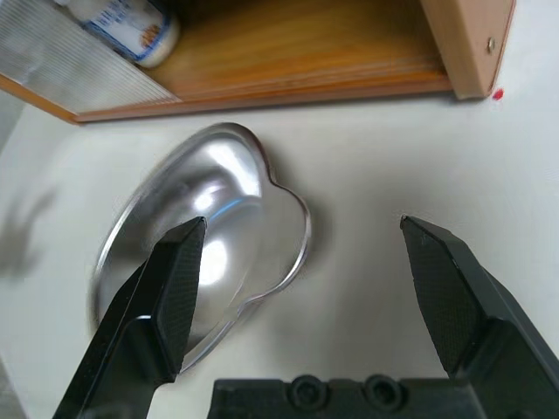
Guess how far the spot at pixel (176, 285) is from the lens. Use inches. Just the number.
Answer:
3.2
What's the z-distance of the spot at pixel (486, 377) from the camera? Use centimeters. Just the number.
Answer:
7.0
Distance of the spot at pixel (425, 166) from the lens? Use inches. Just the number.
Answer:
6.2
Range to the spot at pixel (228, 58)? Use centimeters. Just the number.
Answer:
25.4
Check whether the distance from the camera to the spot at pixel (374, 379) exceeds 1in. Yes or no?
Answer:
Yes.
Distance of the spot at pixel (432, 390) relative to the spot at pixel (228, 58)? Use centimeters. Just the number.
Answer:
24.9
